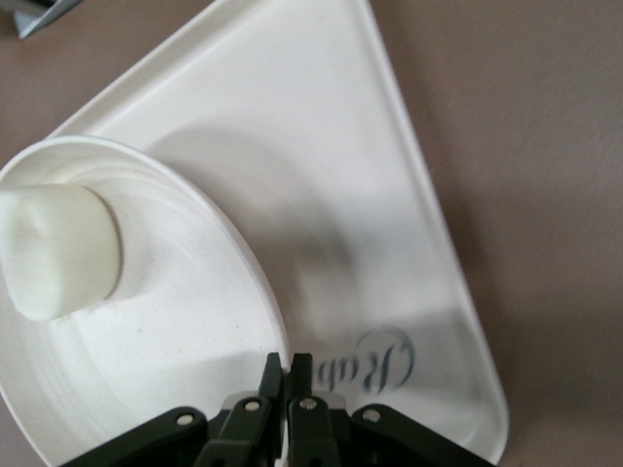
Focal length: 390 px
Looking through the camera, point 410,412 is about 6.3 in away.
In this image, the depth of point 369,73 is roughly 5.9 in.
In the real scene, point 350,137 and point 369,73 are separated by 1.0 in, point to point.
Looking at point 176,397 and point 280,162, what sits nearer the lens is point 280,162.
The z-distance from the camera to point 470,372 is 5.7 in.
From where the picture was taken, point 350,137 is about 6.1 in away.
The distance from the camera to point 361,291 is 6.3 in.
